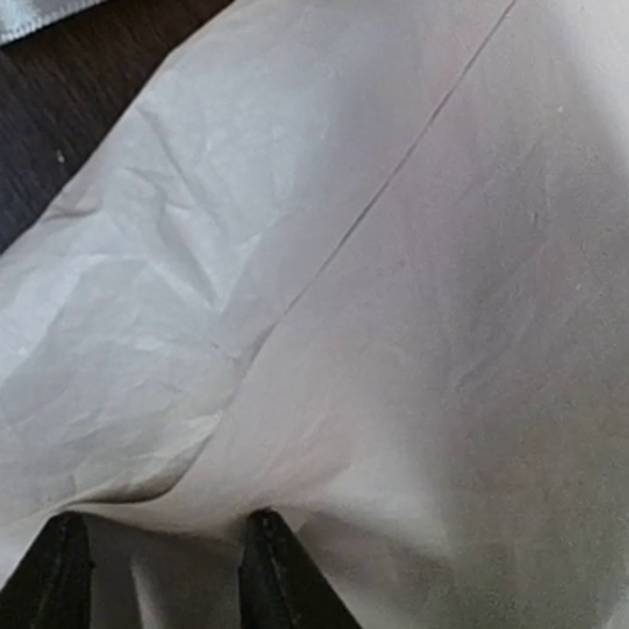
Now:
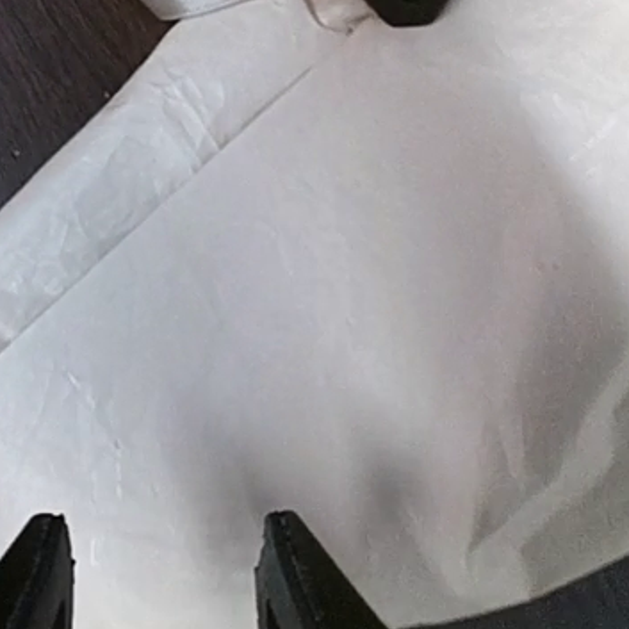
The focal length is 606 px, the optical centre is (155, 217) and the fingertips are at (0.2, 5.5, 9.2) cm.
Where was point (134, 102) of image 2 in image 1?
[108, 209]
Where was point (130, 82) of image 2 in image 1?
[99, 165]
